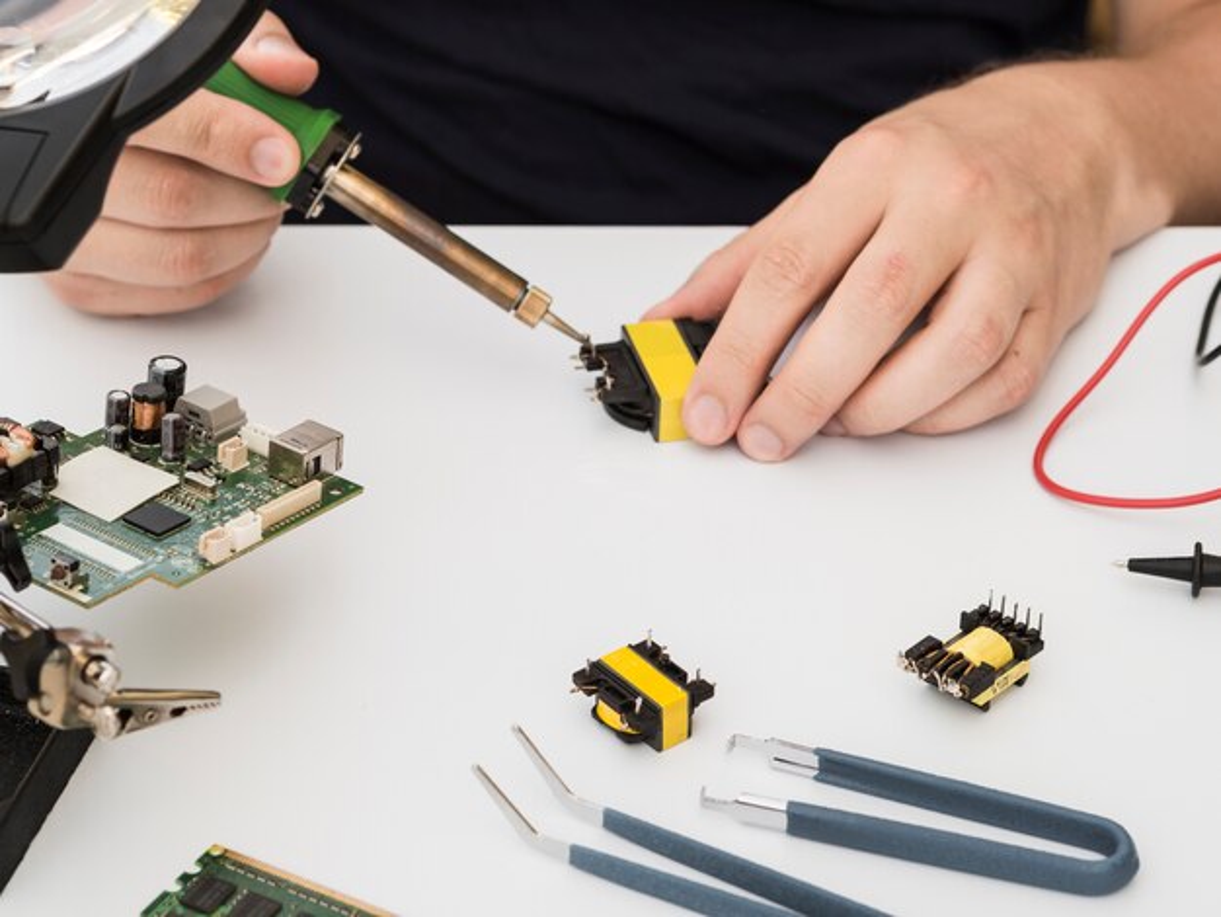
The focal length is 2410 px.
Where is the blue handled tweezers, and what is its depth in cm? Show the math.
Location: (933, 837)
Edge pixels: (703, 795), (1136, 865)
Size in the image = √((1136 − 703)² + (865 − 795)²) = 439 px
Physical size ≈ 10.8 cm
Distance from the camera = focal length × physical size ÷ size in the image = 2410 × 10.8 ÷ 439 = 59.3 cm
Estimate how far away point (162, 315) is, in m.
0.81
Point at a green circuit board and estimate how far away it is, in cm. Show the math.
Location: (139, 549)
Edge pixels: (26, 549), (357, 486)
Size in the image = √((357 − 26)² + (549 − 486)²) = 337 px
Physical size ≈ 8.7 cm
Distance from the camera = focal length × physical size ÷ size in the image = 2410 × 8.7 ÷ 337 = 62.2 cm
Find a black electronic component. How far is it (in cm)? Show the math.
Location: (978, 654)
Edge pixels: (904, 670), (1042, 635)
Size in the image = √((1042 − 904)² + (670 − 635)²) = 142 px
Physical size ≈ 3.8 cm
Distance from the camera = focal length × physical size ÷ size in the image = 2410 × 3.8 ÷ 142 = 64.5 cm
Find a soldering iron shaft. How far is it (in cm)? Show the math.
Location: (445, 248)
Edge pixels: (334, 176), (584, 340)
Size in the image = √((584 − 334)² + (340 − 176)²) = 299 px
Physical size ≈ 9.4 cm
Distance from the camera = focal length × physical size ÷ size in the image = 2410 × 9.4 ÷ 299 = 75.8 cm
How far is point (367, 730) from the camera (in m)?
0.62
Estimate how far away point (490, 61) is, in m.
0.97
